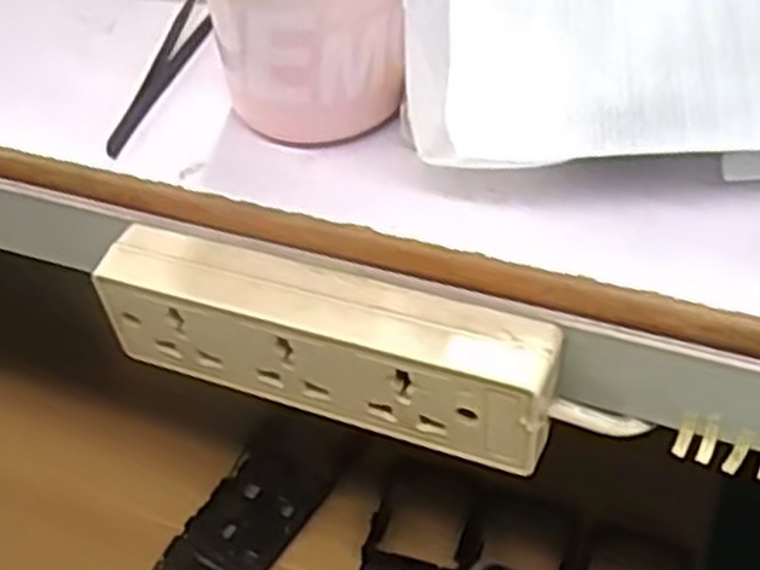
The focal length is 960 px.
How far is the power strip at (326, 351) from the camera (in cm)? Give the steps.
Endpoints: (92, 284), (554, 403)
Real span ≈ 17.5 cm
Span in pixels = √((554 - 92)² + (403 - 284)²) = 477 px
Depth = focal length × real span / span in pixels = 960 × 17.5 / 477 = 35.2 cm
